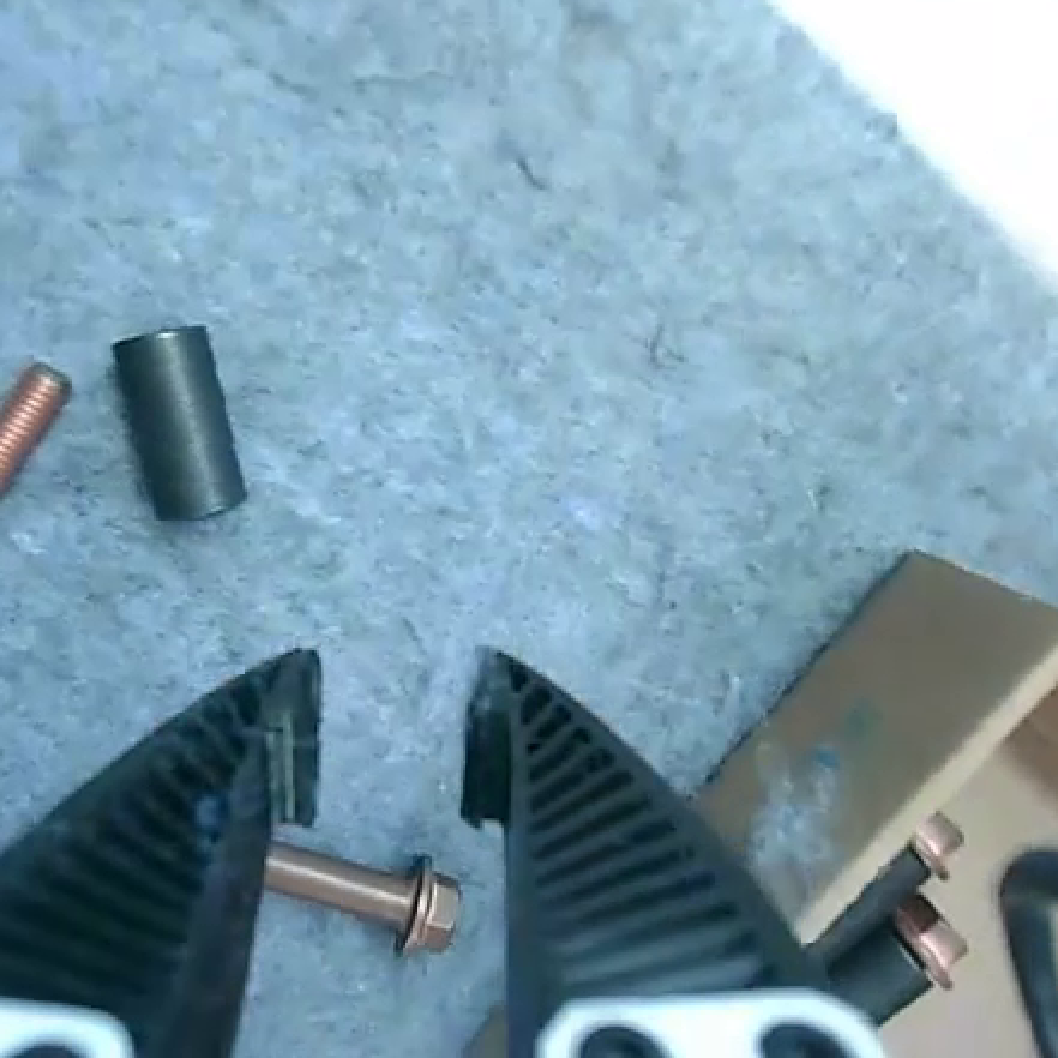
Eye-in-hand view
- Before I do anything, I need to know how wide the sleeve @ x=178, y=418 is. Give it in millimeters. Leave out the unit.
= 19
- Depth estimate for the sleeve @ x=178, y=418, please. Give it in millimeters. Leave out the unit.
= 197
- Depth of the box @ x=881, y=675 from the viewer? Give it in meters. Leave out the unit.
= 0.206
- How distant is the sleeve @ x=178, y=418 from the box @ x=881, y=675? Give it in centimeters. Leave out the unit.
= 14.1
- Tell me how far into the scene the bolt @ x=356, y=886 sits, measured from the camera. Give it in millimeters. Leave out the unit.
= 221
